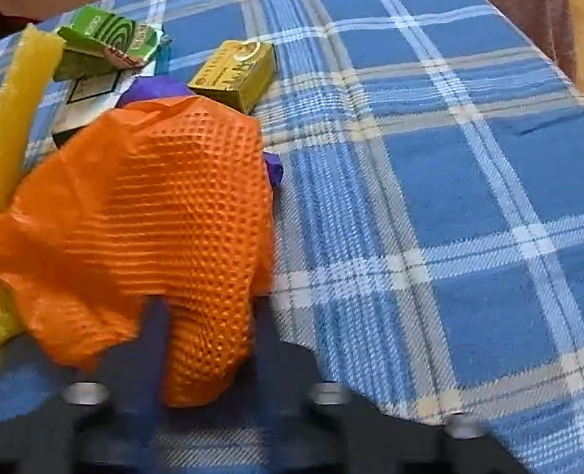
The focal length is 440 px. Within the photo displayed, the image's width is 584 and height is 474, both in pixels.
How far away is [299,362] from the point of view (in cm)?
9.4

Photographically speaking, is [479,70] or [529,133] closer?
[529,133]

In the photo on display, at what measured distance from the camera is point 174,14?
0.873 ft

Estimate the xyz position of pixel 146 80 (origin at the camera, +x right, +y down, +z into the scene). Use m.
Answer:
(-0.057, -0.062, 0.162)

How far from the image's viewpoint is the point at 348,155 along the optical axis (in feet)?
0.557

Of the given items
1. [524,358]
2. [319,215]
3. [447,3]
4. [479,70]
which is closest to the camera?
[524,358]

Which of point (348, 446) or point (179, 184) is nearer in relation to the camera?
point (348, 446)

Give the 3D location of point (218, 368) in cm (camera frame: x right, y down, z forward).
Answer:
(-1.8, 3.3, 10.8)

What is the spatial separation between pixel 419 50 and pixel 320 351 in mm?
158

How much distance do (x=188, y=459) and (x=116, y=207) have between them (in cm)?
7.6

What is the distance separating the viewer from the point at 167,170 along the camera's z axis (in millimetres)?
120

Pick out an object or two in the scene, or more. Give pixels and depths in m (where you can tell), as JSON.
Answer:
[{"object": "small yellow box", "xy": [234, 73], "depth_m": 0.186}, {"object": "green packet", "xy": [108, 37]}, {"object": "orange foam net", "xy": [151, 220]}]

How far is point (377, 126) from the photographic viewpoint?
6.99 inches

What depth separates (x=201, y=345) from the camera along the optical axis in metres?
0.109

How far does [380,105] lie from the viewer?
0.184m

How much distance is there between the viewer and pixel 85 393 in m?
0.073

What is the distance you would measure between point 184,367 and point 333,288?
53mm

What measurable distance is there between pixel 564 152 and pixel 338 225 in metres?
0.102
